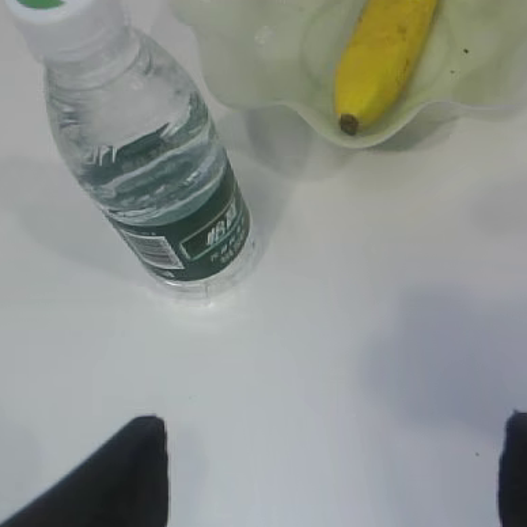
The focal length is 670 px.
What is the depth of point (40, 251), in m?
0.369
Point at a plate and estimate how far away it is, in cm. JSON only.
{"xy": [496, 57], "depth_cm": 38.1}
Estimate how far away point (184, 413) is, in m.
0.321
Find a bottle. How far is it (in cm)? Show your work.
Position in the image: (150, 159)
Edges: (61, 155), (201, 96)
Size in the image = √((201 - 61)² + (155 - 96)²) = 152 px
Real size ≈ 5.6 cm
Depth = focal length · real size / size in the image = 670 · 5.6 / 152 = 24.7 cm
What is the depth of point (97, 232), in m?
0.370
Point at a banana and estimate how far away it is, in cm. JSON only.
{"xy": [387, 44], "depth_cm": 35.9}
